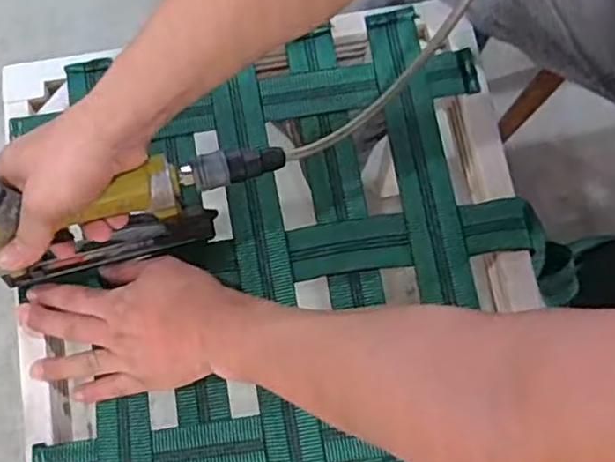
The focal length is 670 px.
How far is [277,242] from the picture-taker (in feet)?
1.892

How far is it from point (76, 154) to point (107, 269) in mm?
151

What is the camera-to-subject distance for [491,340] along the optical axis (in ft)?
1.141

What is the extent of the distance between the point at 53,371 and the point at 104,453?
78mm

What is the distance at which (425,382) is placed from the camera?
1.152ft

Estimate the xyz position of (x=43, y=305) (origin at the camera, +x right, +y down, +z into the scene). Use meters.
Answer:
(-0.221, 0.062, 0.533)

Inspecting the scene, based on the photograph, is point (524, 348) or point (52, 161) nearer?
point (524, 348)

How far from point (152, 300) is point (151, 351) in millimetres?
41

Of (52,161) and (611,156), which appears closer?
(52,161)

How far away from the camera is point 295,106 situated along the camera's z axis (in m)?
0.615

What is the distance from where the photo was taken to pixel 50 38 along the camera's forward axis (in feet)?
3.699

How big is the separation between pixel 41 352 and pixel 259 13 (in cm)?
33.1

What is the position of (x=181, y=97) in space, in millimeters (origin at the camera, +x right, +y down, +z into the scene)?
(-83, -87, 430)

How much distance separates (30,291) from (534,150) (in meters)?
0.840

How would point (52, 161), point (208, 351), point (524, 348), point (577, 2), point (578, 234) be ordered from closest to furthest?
1. point (524, 348)
2. point (52, 161)
3. point (208, 351)
4. point (577, 2)
5. point (578, 234)

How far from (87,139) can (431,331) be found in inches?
9.61

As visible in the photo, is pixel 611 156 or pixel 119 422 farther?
pixel 611 156

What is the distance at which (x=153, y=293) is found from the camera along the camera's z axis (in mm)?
501

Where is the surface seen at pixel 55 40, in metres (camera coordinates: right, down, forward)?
(-0.442, -0.335, 1.131)

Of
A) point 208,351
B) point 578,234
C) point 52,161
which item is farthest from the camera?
point 578,234

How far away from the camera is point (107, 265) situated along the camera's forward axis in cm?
54.5

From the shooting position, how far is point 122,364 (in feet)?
1.695

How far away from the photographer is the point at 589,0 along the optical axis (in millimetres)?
546
